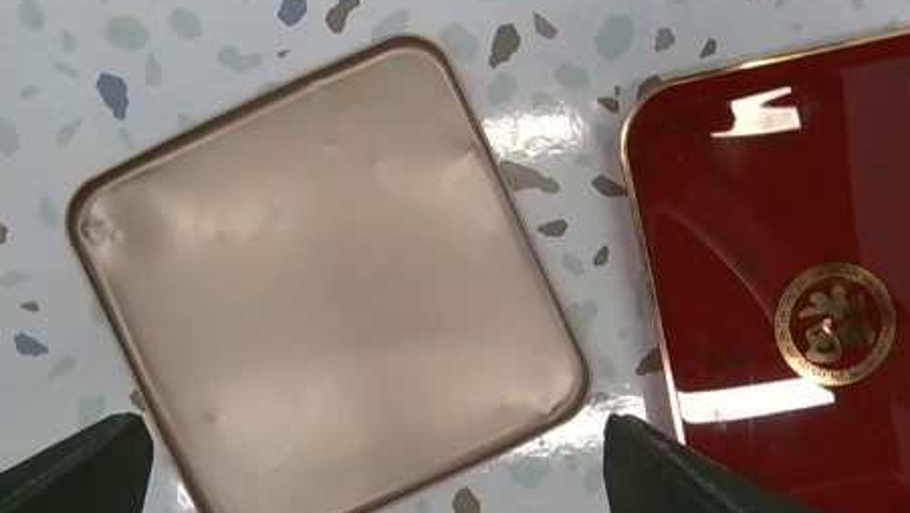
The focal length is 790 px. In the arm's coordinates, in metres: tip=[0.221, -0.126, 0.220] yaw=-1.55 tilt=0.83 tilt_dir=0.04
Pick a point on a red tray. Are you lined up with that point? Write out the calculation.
Red tray: at (840, 235)
Going straight down, the gripper lands at: (400, 349)
Offset right in the image: about 0.198 m
Offset up in the image: about 0.051 m
Image right, in the arm's axes = (cos(yaw), sin(yaw)) = (cos(-1.55), sin(-1.55)) = (0.021, -1.000)
Image up, in the arm's axes = (-sin(yaw), cos(yaw)) = (1.000, 0.021)
Move = offset right * image right + offset up * image up = 0.198 * (0.021, -1.000) + 0.051 * (1.000, 0.021) = (0.055, -0.197) m
New position = tip + move = (0.221, -0.126) + (0.055, -0.197) = (0.276, -0.323) m
Distance to move = sqrt(0.055^2 + (-0.197)^2) = 0.205 m
Lined up (within 0.02 m)? 0.205 >= 0.02, so no
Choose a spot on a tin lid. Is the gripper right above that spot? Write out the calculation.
Tin lid: at (333, 285)
Going straight down, the gripper lands at: (400, 349)
Offset right in the image: about -0.029 m
Offset up in the image: about 0.029 m
Image right, in the arm's axes = (cos(yaw), sin(yaw)) = (cos(-1.55), sin(-1.55)) = (0.021, -1.000)
Image up, in the arm's axes = (-sin(yaw), cos(yaw)) = (1.000, 0.021)
Move = offset right * image right + offset up * image up = -0.029 * (0.021, -1.000) + 0.029 * (1.000, 0.021) = (0.028, 0.030) m
New position = tip + move = (0.221, -0.126) + (0.028, 0.030) = (0.249, -0.096) m
Distance to move = sqrt(0.028^2 + 0.030^2) = 0.041 m
Lined up (within 0.02 m)? 0.041 >= 0.02, so no
